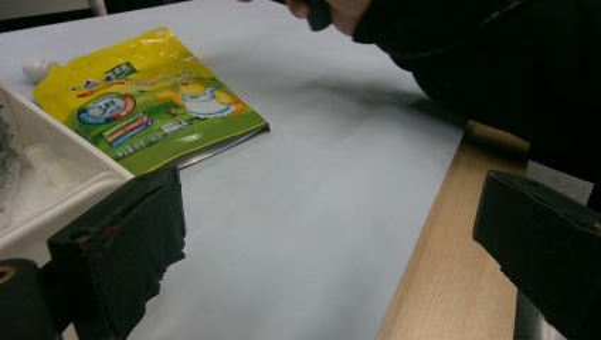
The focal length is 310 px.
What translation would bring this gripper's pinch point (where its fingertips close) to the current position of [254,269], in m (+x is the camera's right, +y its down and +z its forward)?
(-0.036, 0.051, 0.066)

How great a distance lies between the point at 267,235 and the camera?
0.198 meters

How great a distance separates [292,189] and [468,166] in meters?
0.201

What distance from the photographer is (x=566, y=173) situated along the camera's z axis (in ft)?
4.072

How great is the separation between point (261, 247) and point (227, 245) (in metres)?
0.021

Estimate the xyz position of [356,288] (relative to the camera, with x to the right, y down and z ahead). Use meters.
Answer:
(0.033, 0.069, 0.180)

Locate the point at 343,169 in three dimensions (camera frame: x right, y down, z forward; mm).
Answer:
(36, -1, 257)

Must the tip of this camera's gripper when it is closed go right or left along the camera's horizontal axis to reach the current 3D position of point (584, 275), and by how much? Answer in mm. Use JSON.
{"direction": "right", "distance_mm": 48}

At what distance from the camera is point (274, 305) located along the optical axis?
6.52 inches

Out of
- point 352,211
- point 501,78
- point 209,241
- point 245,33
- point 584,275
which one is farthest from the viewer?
point 245,33

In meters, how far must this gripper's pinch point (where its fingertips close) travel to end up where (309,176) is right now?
0.131

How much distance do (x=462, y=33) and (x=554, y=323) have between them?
0.804 feet

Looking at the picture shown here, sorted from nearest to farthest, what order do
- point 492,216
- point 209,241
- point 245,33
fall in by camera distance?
point 492,216 → point 209,241 → point 245,33

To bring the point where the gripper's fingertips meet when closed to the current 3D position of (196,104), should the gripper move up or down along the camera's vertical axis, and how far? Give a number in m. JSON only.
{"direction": "up", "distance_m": 0.063}

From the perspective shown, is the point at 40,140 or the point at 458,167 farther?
the point at 458,167

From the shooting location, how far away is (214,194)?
0.712ft

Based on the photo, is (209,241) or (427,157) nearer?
(209,241)

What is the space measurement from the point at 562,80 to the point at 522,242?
25.5 centimetres

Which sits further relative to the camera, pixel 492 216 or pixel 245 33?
pixel 245 33

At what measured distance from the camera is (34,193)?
0.192 meters

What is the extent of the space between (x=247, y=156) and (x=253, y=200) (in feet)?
0.156

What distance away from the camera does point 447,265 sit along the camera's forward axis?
0.223 metres

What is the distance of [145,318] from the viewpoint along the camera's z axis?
151mm

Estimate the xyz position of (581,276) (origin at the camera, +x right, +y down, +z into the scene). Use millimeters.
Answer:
(58, 22, 63)

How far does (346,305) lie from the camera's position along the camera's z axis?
6.76 inches

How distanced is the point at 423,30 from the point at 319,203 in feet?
0.556

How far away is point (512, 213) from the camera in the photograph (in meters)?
0.078
